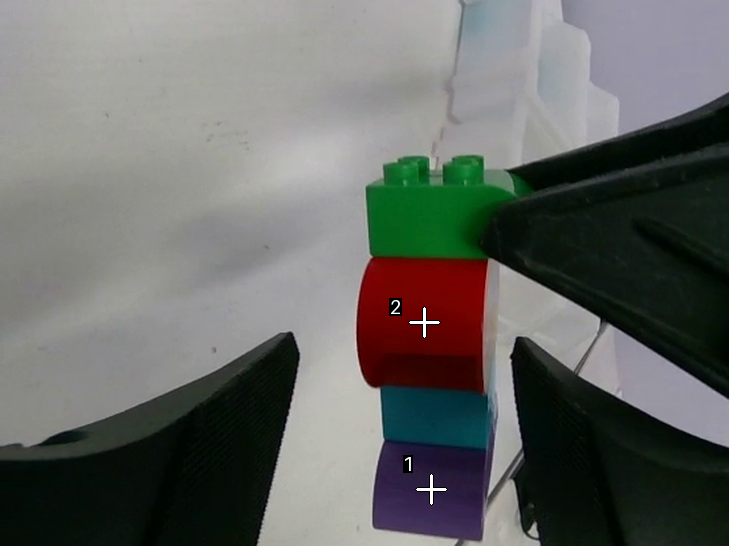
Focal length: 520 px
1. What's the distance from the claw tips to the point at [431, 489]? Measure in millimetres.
About 41 mm.
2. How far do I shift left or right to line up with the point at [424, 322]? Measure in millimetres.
Right: 7 mm.
